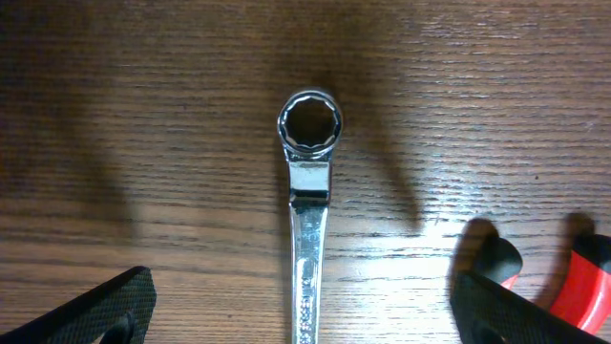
finger-to-wrench gap: 1.7 in
